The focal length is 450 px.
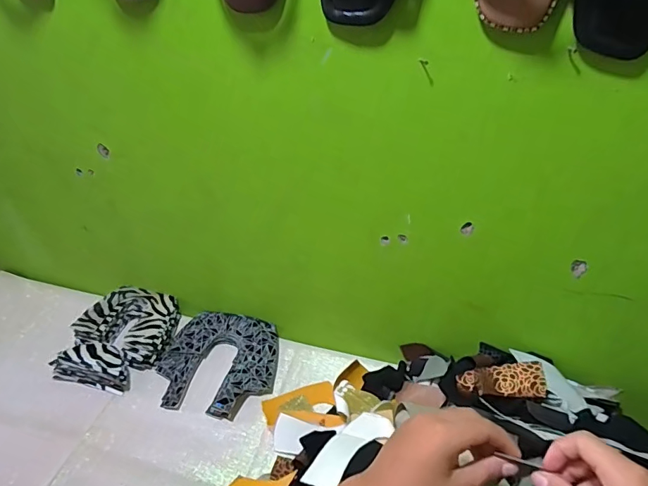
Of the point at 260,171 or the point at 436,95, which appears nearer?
the point at 436,95

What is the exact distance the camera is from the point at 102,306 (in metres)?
0.829

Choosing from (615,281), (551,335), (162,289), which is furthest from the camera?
(162,289)

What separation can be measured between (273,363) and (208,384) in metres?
0.113

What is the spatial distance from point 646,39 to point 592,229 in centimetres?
22.5

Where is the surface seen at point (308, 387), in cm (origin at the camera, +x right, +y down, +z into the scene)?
(-2.5, 24.4, 75.0)

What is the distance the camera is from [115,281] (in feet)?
3.104

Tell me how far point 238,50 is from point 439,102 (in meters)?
0.252

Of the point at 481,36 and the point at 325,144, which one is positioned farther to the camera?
the point at 325,144

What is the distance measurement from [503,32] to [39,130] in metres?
0.732

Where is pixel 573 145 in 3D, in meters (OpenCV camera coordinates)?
(0.282, -0.110, 0.504)

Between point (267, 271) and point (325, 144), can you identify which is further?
point (267, 271)

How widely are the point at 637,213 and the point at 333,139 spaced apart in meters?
0.377

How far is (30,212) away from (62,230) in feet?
0.226

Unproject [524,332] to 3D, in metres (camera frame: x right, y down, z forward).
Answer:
(0.300, 0.134, 0.668)

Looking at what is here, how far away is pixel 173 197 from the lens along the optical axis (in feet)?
2.472

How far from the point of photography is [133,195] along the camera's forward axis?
0.785m

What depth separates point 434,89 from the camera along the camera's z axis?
0.510 m

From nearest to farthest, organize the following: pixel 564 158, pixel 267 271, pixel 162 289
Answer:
1. pixel 564 158
2. pixel 267 271
3. pixel 162 289

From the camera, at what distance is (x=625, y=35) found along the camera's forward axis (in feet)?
1.371

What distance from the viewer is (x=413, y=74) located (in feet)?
1.660

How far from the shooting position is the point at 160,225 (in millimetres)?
810

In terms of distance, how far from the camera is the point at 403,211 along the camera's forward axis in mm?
615
